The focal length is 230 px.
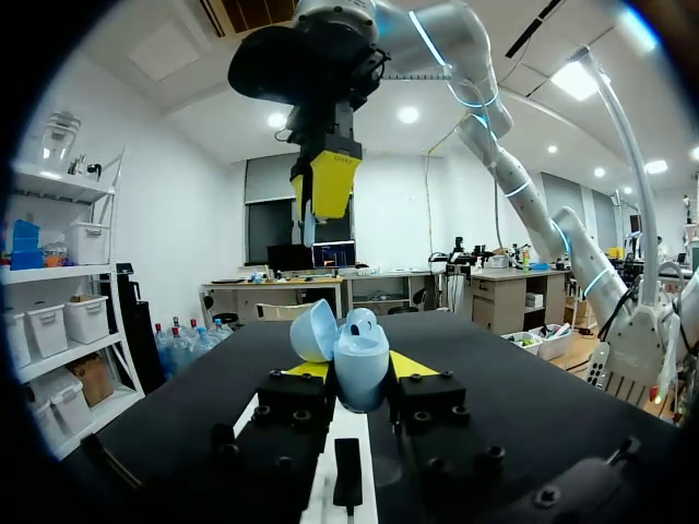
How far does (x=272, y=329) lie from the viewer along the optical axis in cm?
62.0

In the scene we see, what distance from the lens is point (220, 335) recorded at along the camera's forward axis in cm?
149.0

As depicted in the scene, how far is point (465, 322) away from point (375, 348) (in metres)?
0.578

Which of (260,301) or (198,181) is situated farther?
(260,301)

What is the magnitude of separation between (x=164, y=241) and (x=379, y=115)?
2.550m

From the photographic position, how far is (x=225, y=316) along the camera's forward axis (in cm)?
211.7

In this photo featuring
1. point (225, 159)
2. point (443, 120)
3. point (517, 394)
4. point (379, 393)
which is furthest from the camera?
point (225, 159)

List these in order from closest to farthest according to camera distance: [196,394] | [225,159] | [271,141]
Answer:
[196,394], [271,141], [225,159]

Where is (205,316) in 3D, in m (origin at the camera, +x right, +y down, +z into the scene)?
(-1.753, 0.563, 2.148)

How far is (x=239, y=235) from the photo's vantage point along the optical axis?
294.8 centimetres

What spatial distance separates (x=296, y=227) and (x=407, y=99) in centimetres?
217.0

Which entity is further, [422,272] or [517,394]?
[422,272]

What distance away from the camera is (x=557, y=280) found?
5.290 feet

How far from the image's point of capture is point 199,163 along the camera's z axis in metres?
2.079

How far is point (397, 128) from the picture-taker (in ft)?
7.732

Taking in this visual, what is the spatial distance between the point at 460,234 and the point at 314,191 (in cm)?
306.1

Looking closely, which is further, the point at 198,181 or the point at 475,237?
the point at 475,237

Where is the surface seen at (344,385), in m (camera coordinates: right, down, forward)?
(-0.007, 0.054, 0.095)

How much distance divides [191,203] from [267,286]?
1.344 m

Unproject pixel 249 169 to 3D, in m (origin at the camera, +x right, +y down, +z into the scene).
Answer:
(-1.660, -1.454, 2.951)

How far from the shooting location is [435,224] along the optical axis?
9.754 feet

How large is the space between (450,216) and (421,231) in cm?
46.0

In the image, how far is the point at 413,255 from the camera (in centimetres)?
295.8
